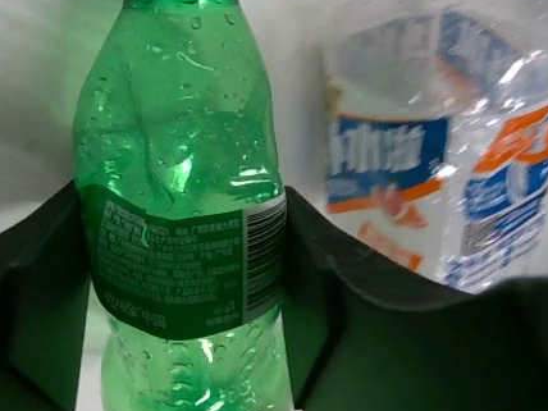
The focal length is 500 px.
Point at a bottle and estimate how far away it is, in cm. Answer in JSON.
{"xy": [179, 183], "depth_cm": 10.5}
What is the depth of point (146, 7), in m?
0.106
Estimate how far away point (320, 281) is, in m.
0.086
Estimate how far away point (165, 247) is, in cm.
10.6
